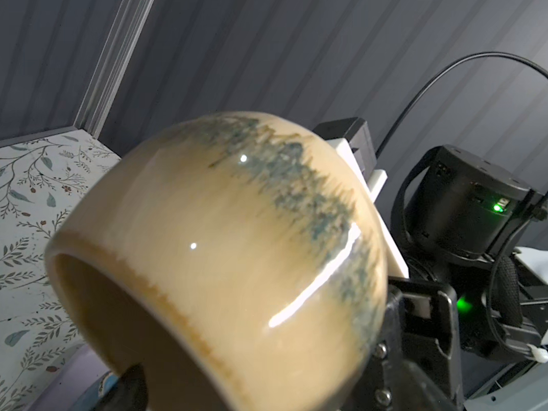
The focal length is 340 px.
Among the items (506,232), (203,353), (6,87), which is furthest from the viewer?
(6,87)

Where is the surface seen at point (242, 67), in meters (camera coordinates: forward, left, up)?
(0.643, 0.061, 0.247)

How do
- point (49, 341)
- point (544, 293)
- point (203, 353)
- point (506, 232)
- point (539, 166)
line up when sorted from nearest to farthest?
point (203, 353) < point (506, 232) < point (544, 293) < point (49, 341) < point (539, 166)

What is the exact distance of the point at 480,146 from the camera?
60.4 centimetres

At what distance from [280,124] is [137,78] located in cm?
69.5

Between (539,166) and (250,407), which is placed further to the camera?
(539,166)

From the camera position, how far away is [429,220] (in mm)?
227

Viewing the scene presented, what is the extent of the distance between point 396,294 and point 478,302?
0.367ft

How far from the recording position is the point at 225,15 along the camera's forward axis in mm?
618

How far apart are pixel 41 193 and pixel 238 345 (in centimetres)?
55.4

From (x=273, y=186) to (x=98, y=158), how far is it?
0.669 meters

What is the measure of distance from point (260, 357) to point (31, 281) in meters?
0.439

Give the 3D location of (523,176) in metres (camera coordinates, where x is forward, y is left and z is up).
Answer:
(0.607, -0.438, 0.050)

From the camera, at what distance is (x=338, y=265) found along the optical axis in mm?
86

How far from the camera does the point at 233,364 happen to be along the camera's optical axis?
7.2cm

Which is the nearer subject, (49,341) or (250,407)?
(250,407)

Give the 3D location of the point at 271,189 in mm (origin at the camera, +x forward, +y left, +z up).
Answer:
(83, 1, 4)

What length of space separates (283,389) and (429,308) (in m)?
0.121

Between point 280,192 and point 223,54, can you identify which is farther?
point 223,54

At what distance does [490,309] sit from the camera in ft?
0.783

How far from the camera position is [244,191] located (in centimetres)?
8.1

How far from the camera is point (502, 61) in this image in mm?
556

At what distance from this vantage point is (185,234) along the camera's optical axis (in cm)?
7.5
